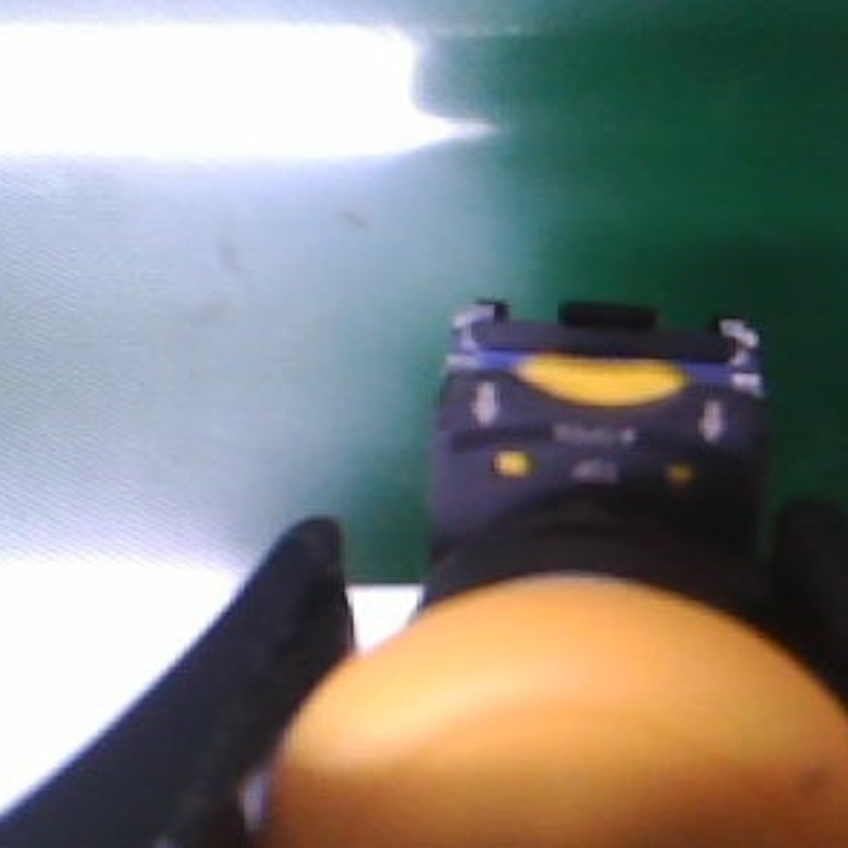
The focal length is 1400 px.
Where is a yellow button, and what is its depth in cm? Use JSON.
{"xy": [599, 383], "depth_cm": 11.9}
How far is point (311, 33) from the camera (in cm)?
20.5
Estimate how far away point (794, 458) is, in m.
0.21
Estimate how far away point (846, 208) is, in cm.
20.7
